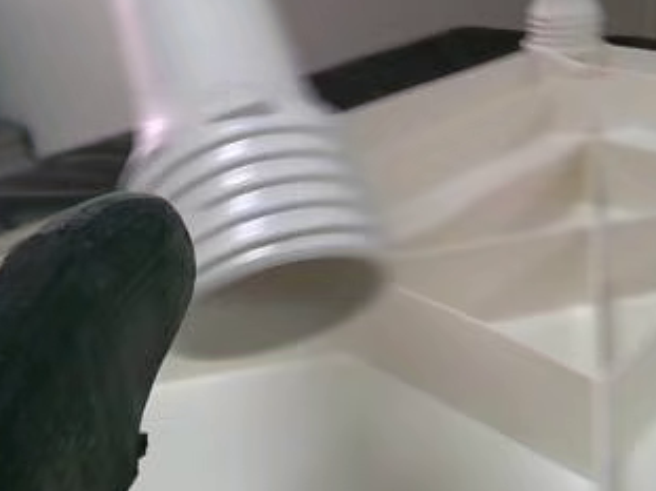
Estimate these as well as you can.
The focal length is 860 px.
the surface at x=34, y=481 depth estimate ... 67 mm
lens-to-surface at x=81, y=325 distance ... 75 mm
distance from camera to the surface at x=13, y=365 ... 68 mm
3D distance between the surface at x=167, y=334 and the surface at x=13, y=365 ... 27 mm
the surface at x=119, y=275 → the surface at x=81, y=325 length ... 8 mm
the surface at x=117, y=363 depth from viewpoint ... 80 mm
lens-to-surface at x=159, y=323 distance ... 90 mm
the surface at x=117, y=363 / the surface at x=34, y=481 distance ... 15 mm
